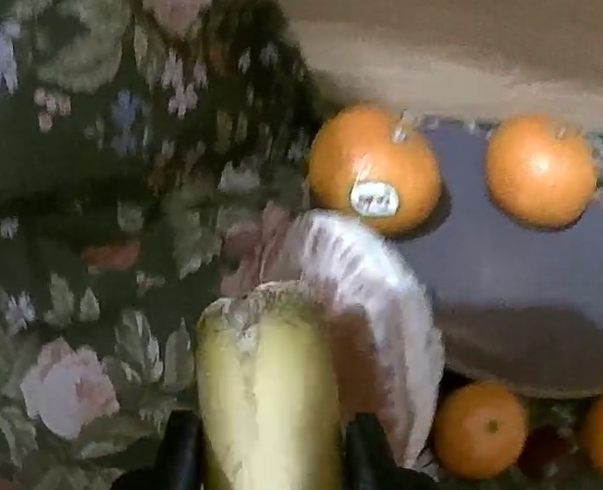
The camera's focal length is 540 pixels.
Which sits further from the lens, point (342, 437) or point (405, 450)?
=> Point (405, 450).
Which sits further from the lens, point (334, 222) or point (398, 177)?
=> Point (398, 177).
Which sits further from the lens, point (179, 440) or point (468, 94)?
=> Point (468, 94).
